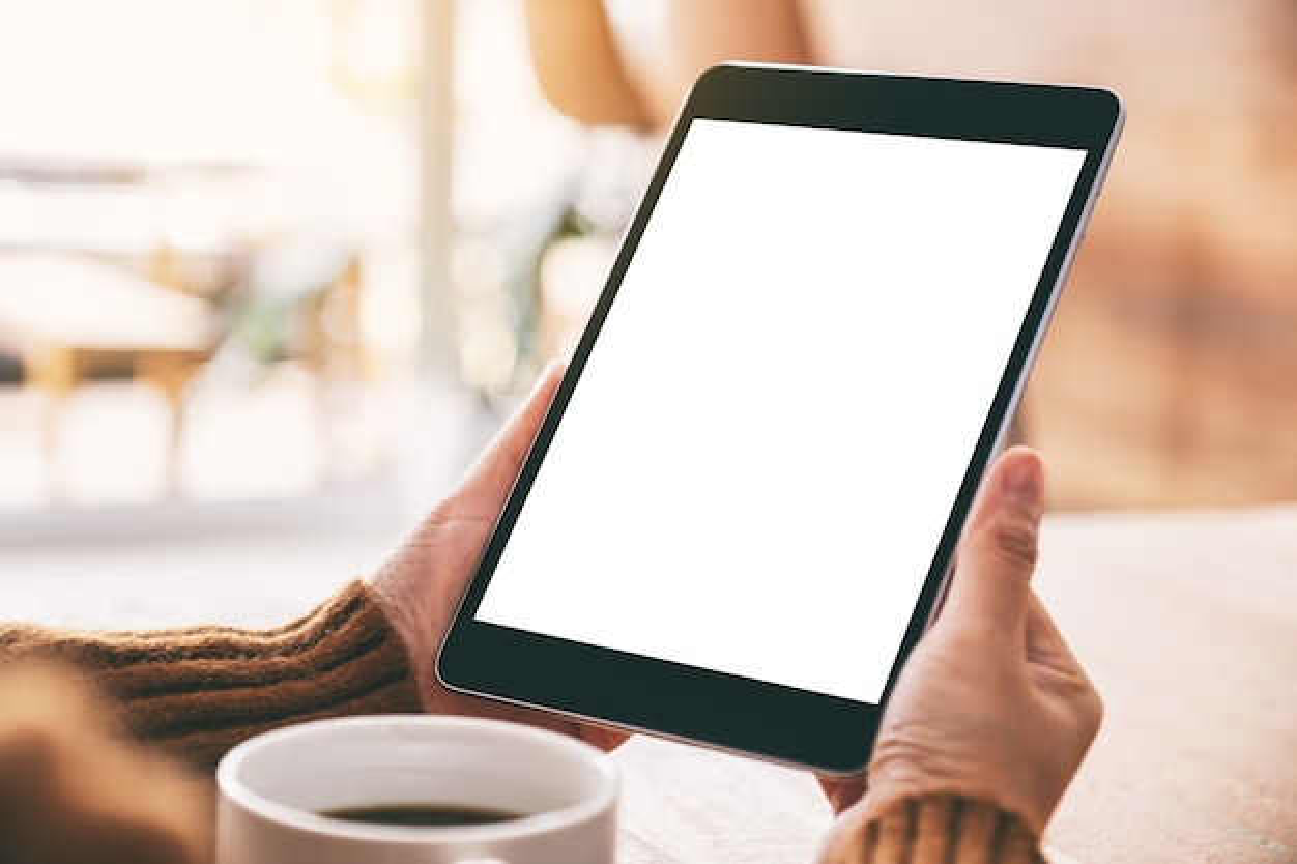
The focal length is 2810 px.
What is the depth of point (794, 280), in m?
0.79
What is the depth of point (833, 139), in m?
0.81
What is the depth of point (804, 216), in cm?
79.9
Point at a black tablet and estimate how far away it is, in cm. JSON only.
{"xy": [786, 407], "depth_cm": 77.4}
